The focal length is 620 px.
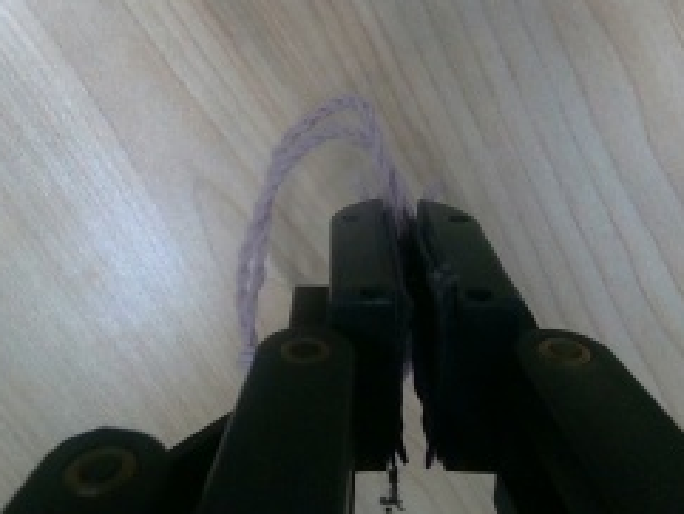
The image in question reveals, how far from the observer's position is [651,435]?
6.1 centimetres

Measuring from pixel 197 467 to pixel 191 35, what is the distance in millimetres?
116

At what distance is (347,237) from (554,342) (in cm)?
3.9

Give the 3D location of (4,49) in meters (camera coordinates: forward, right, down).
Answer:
(0.148, -0.083, -0.051)

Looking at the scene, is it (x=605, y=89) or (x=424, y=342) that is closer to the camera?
(x=424, y=342)

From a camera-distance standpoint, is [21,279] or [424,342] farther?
[21,279]

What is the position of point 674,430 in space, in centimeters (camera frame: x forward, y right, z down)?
(6.2, 3.3, 1.7)

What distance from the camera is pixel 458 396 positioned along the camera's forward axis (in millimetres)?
82

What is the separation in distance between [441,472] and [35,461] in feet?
0.377

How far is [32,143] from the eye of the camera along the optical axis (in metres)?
0.153

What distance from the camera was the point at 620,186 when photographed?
17.2cm

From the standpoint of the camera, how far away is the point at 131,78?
5.99 inches

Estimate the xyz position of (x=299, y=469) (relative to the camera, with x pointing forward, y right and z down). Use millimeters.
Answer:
(58, -4, 20)

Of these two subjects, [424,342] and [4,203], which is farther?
[4,203]

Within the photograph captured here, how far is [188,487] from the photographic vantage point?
66 mm

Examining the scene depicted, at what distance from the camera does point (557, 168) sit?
0.169 m

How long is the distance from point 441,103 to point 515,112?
0.067ft

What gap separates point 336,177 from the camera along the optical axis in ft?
0.535

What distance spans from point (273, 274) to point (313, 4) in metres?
0.071

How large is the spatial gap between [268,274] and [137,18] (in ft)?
0.239

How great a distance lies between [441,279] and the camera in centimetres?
8.5
